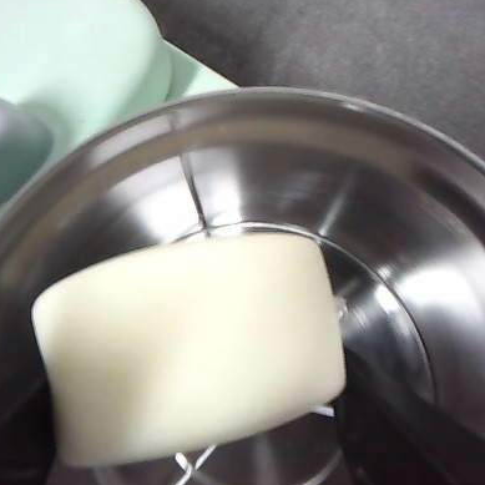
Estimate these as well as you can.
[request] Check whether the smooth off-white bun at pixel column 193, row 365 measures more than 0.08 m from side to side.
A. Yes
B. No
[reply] B. No
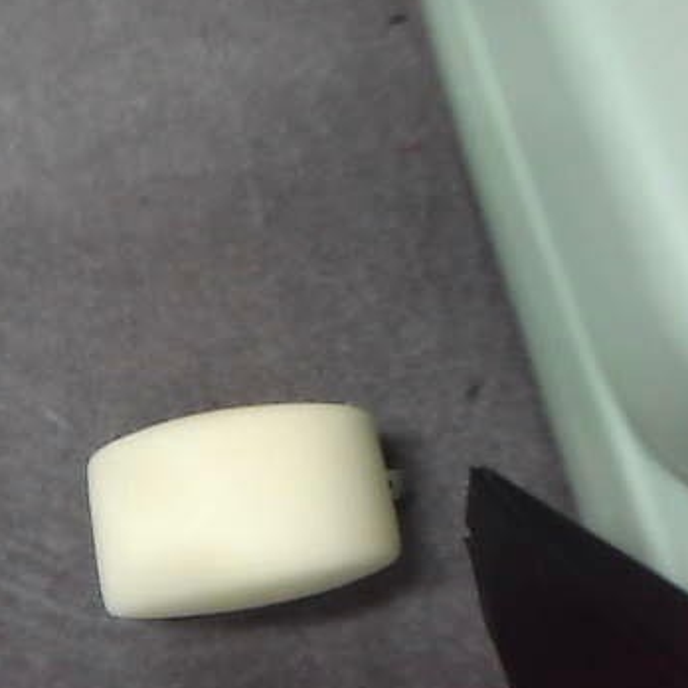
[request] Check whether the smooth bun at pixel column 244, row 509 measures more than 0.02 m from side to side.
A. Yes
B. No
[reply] A. Yes
